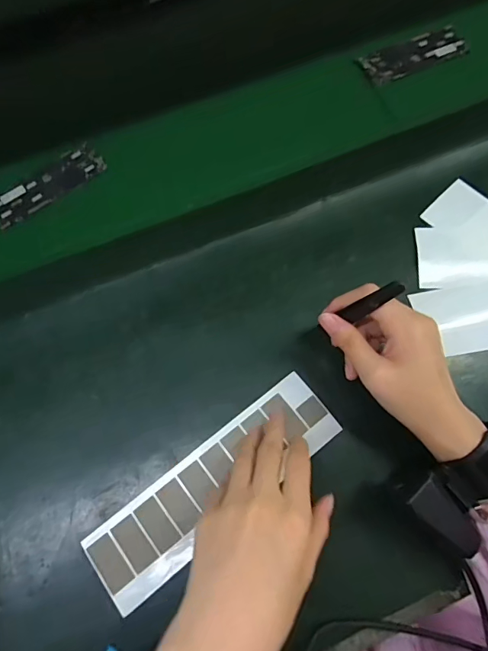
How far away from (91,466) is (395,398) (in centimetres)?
24.7

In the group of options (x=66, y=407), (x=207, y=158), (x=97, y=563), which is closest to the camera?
(x=97, y=563)

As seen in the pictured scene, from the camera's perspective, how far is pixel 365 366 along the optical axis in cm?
30.5

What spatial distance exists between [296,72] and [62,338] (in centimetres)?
43.4

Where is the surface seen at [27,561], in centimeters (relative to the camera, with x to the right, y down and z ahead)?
(-16.7, 18.2, 33.5)

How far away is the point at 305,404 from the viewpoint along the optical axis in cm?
36.9

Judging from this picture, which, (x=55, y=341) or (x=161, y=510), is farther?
(x=55, y=341)

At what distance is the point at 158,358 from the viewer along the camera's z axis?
14.89 inches

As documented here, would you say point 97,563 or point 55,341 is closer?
point 97,563

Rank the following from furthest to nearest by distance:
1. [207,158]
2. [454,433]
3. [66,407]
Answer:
1. [207,158]
2. [66,407]
3. [454,433]

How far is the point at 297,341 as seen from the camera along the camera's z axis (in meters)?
0.38

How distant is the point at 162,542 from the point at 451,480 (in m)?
0.22

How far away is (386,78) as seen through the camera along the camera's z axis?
476 millimetres

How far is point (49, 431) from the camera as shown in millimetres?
365

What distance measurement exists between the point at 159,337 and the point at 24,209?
201 mm

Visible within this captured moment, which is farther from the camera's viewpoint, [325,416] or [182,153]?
[182,153]

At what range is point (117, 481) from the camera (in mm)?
354

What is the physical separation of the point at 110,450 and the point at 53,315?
13.2 centimetres

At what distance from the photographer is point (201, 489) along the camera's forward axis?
35.1 centimetres

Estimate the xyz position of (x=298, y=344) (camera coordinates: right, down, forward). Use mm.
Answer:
(48, 16, 382)

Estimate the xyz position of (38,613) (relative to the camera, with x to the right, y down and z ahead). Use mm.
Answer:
(-155, 217, 326)

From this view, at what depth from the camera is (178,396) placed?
37.3 cm

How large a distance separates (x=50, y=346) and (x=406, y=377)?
295 mm
